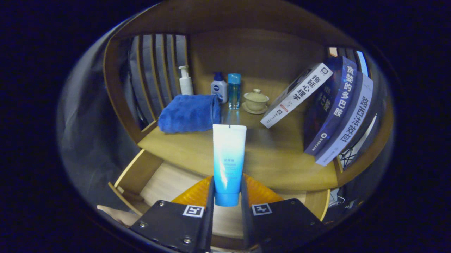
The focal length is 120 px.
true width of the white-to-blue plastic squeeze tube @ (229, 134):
3 cm
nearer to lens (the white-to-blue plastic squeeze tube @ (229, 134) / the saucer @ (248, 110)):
the white-to-blue plastic squeeze tube
